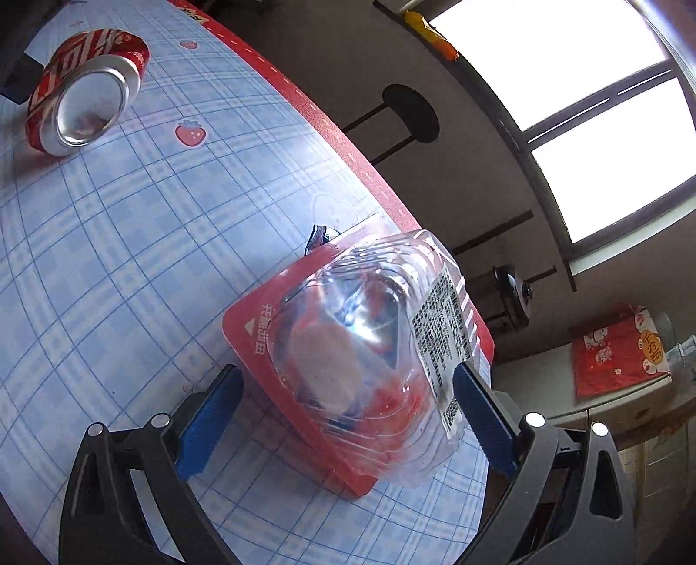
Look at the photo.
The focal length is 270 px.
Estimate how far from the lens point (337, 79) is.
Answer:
around 80.6 centimeters
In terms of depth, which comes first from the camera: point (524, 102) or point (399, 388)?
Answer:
point (399, 388)
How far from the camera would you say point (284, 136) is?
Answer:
around 20.3 centimeters
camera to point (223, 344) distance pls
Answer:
around 11.8 centimeters
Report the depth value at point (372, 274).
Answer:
around 9.6 centimeters
